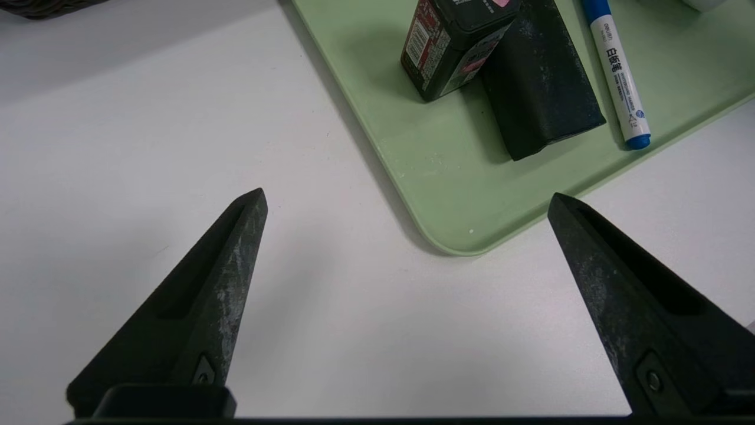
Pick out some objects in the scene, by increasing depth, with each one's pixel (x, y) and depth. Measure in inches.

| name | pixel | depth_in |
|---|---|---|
| black box | [447, 43] | 8.3 |
| black eraser | [539, 90] | 9.5 |
| green tray | [446, 157] | 10.6 |
| blue white marker | [629, 110] | 11.0 |

